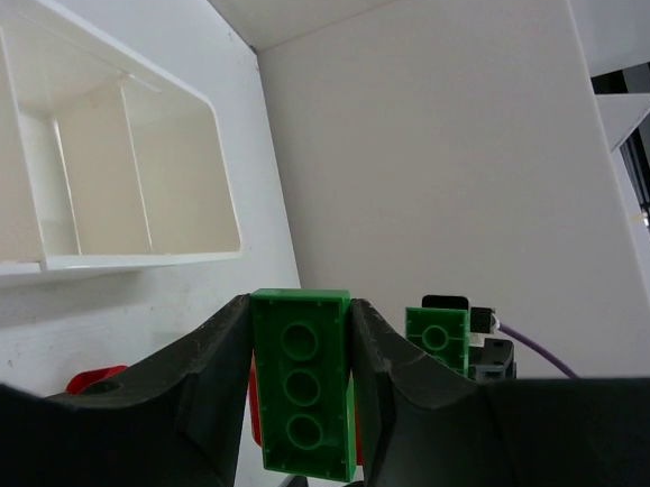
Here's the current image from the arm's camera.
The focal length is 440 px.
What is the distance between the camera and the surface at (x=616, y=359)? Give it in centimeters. 67.8 cm
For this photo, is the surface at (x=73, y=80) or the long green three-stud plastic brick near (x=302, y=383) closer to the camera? the long green three-stud plastic brick near (x=302, y=383)
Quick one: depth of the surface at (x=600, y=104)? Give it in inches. 51.0 in
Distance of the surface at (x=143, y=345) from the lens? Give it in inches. 14.4 in
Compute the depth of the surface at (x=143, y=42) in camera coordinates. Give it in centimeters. 47.7 cm
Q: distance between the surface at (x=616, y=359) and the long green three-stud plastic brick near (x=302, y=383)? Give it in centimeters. 72.6 cm
